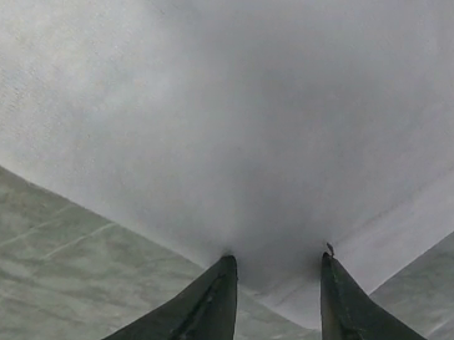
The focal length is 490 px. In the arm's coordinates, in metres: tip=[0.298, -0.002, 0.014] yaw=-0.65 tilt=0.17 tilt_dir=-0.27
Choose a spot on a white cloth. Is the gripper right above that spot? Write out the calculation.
White cloth: pixel (266, 87)
Spot straight below the gripper: (275, 258)
Offset right in the image ≈ 0.000 m
Offset up in the image ≈ 0.061 m
Image right, in the arm's axes = (cos(yaw), sin(yaw)) = (cos(-0.65), sin(-0.65)) = (0.796, -0.605)
Image up, in the arm's axes = (-sin(yaw), cos(yaw)) = (0.605, 0.796)
Move = offset right · image right + offset up · image up = 0.000 · (0.796, -0.605) + 0.061 · (0.605, 0.796) = (0.037, 0.049) m
Goal = tip + move = (0.298, -0.002) + (0.037, 0.049) = (0.335, 0.047) m
Length of the move = √(0.037² + 0.049²) = 0.061 m
Lined up (within 0.02 m)? 0.061 ≥ 0.02, so no
